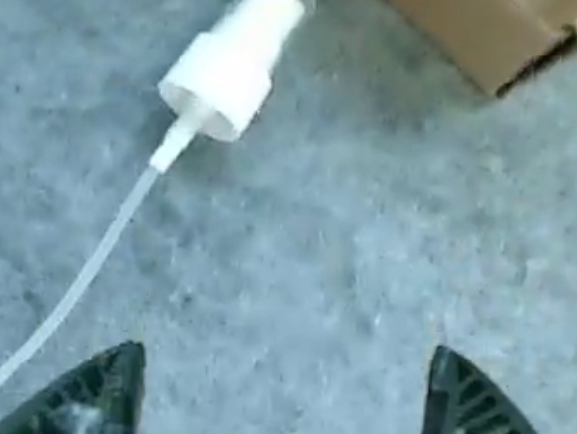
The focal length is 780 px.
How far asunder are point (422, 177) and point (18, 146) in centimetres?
10.2

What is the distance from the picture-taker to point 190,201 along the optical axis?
0.191 meters

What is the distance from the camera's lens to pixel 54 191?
0.187 m

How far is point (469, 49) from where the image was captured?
0.197 metres

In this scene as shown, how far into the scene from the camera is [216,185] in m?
0.193

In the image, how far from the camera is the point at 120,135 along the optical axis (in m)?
0.192

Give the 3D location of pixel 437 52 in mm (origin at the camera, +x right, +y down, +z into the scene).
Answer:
(39, -43, 209)

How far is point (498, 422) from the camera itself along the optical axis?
108 mm

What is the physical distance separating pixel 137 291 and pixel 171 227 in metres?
0.018

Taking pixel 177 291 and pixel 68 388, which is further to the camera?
pixel 177 291

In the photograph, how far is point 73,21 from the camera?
19.7 cm

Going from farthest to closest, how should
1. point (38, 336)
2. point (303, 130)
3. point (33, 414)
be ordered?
point (303, 130) → point (38, 336) → point (33, 414)

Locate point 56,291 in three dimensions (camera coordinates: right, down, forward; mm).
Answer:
(-55, 18, 182)

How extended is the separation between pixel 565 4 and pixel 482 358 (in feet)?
0.311

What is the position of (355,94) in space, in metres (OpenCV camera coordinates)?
(0.017, -0.032, 0.203)

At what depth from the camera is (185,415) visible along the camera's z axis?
181mm

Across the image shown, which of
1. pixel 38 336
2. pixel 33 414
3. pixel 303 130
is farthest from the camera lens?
pixel 303 130

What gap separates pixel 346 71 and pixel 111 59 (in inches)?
2.39

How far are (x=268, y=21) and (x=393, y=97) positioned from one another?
3.9cm

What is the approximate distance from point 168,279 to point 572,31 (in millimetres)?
105

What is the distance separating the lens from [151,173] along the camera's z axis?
0.191 meters

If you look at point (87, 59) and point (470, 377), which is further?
point (87, 59)
